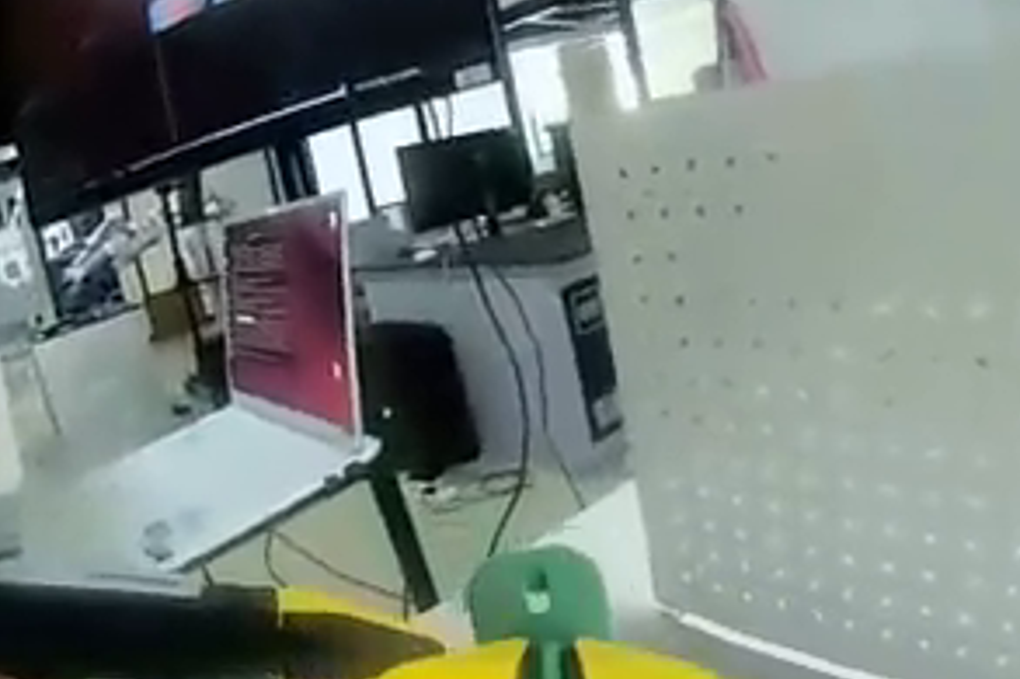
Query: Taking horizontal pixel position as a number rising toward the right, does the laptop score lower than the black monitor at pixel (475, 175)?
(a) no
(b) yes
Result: b
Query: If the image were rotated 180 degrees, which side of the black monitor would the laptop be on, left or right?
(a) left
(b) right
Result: b
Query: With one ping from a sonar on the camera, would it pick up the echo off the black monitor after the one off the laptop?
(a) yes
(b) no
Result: a
